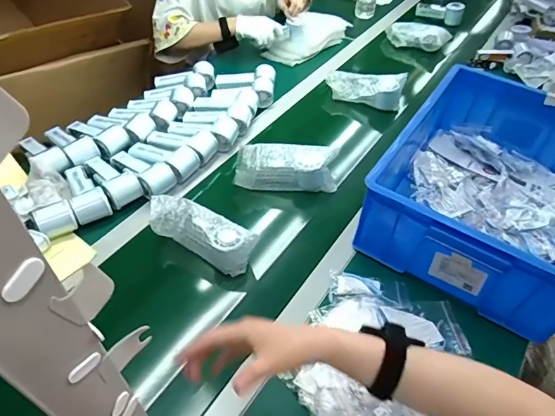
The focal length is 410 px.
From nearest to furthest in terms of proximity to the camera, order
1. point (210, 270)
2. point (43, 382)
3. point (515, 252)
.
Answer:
1. point (43, 382)
2. point (515, 252)
3. point (210, 270)

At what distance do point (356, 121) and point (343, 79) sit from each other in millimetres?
124

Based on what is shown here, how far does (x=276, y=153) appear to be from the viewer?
809 millimetres

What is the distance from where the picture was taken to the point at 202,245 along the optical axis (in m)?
0.680

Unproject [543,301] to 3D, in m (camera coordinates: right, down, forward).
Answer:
(0.373, 0.132, 0.574)

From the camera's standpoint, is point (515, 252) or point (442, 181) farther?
point (442, 181)

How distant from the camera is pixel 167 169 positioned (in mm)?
795

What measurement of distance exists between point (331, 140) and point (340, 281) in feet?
2.103

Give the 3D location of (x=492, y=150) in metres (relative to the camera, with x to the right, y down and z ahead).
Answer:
(0.450, -0.120, 0.855)

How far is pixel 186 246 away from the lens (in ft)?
2.331

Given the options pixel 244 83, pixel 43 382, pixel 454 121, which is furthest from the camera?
pixel 244 83

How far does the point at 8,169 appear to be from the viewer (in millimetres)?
798

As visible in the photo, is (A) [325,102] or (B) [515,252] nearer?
(B) [515,252]

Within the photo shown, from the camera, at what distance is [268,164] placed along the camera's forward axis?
2.663 ft

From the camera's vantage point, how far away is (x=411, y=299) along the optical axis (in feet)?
2.166

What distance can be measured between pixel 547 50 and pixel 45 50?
1.373 metres

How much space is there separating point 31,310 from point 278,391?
1.535 ft

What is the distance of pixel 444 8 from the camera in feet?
4.539

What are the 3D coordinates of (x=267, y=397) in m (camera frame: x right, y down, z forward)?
(-0.014, 0.261, 0.564)

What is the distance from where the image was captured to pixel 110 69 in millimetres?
1218

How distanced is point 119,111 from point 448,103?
75.2cm

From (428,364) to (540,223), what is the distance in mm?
480

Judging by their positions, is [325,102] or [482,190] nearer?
[482,190]
